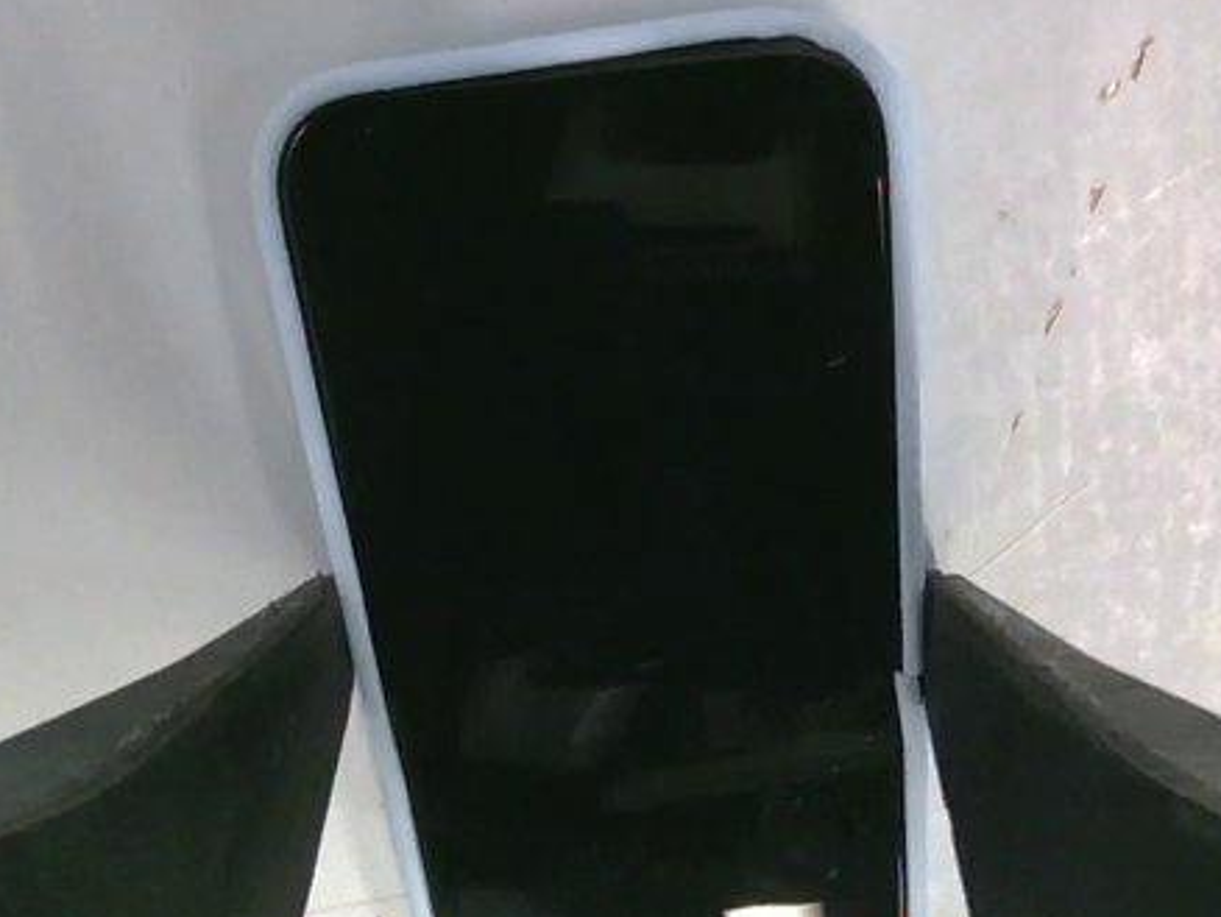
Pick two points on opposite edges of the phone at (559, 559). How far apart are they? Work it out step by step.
Actual size ≈ 7.8 cm
Edges: (342, 590), (919, 509)
Size in pixels = √((919 - 342)² + (590 - 509)²) = 583 px
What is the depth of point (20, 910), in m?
0.07
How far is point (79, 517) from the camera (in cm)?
15.4
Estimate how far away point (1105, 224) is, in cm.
13.3
